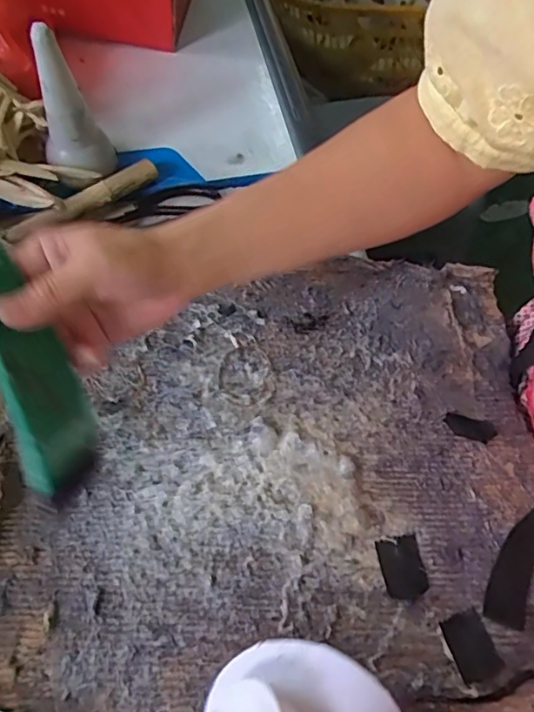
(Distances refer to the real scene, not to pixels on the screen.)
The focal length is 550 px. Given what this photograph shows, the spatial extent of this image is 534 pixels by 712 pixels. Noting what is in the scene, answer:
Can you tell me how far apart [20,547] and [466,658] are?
0.305m

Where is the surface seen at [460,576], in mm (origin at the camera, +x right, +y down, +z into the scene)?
(133, 152, 378)

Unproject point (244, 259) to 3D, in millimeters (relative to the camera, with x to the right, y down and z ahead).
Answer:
(-13, -55, 313)

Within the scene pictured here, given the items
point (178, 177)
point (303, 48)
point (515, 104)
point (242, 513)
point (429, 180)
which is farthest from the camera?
point (303, 48)

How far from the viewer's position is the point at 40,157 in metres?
0.596

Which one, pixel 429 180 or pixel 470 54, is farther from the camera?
pixel 429 180

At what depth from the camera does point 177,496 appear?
0.395 meters

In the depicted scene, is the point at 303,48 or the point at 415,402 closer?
the point at 415,402

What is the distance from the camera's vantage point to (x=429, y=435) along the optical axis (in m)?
0.429

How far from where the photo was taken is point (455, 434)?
429 millimetres

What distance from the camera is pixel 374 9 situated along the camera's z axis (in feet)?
4.397

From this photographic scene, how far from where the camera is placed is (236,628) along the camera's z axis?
1.171ft

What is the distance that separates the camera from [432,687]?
0.343 metres

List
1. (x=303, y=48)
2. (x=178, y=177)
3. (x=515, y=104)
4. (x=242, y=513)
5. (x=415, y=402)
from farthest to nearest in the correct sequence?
(x=303, y=48)
(x=178, y=177)
(x=415, y=402)
(x=242, y=513)
(x=515, y=104)

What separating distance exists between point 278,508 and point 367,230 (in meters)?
0.203

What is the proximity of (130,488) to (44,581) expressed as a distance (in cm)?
8.0

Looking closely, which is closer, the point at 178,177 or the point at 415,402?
the point at 415,402

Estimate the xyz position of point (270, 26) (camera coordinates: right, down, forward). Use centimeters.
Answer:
(0.4, -44.2, 74.0)

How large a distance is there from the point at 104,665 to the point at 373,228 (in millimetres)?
317

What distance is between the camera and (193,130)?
613 millimetres

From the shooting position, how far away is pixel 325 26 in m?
1.436

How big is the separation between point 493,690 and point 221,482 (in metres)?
0.218

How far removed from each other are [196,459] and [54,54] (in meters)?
0.359
